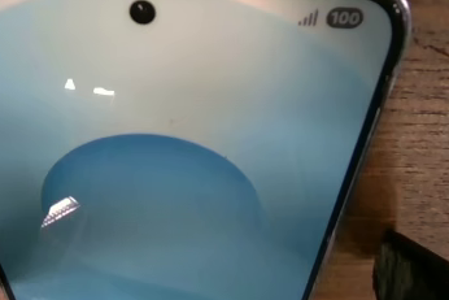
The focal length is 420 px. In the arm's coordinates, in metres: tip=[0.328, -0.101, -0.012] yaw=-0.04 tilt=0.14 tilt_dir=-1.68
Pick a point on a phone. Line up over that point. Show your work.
Phone: at (155, 95)
Where the gripper would land: (189, 251)
Gap right in the picture ≈ -0.006 m
Gap up in the picture ≈ 0.046 m
Picture right, in the arm's axes = (cos(yaw), sin(yaw)) = (cos(-0.04), sin(-0.04)) = (0.999, -0.040)
Picture up, in the arm's axes = (-sin(yaw), cos(yaw)) = (0.040, 0.999)
Move = gap right × picture right + gap up × picture up = -0.006 × (0.999, -0.040) + 0.046 × (0.040, 0.999) = (-0.004, 0.046) m
Target = tip + move = (0.328, -0.101) + (-0.004, 0.046) = (0.324, -0.055) m
Distance to move = √((-0.004)² + 0.046²) = 0.046 m
Lined up already (within 0.02 m)? 0.046 ≥ 0.02, so no
